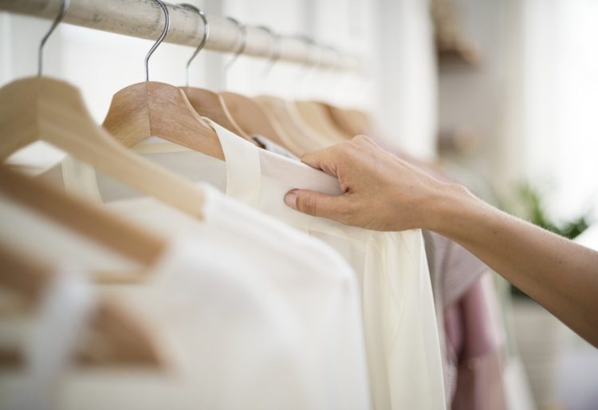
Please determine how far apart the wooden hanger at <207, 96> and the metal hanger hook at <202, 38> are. 79 mm.
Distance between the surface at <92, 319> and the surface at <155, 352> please 61 mm.
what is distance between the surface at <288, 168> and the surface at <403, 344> 240 mm.
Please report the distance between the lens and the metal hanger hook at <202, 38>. 1128 mm.
